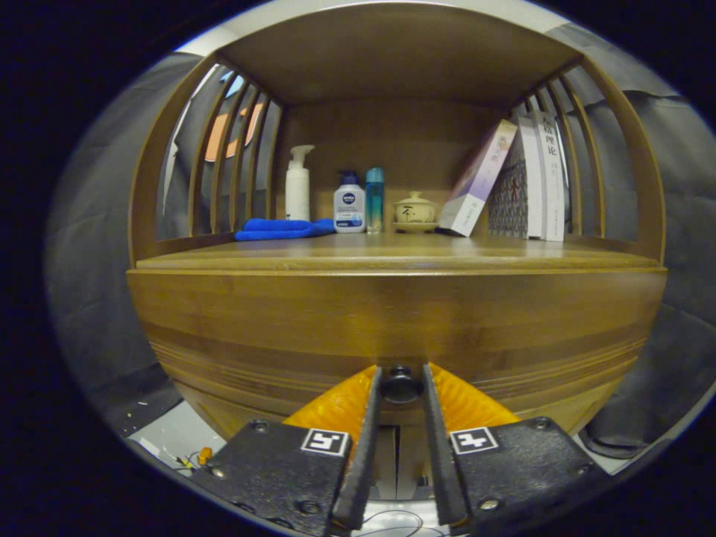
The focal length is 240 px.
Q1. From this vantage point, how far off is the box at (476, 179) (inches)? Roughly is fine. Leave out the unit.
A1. 12

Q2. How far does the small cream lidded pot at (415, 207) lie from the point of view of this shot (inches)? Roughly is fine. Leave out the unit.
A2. 16

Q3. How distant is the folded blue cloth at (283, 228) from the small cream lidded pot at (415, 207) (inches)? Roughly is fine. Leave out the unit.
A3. 9

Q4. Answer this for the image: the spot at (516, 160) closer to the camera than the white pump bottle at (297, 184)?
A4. yes

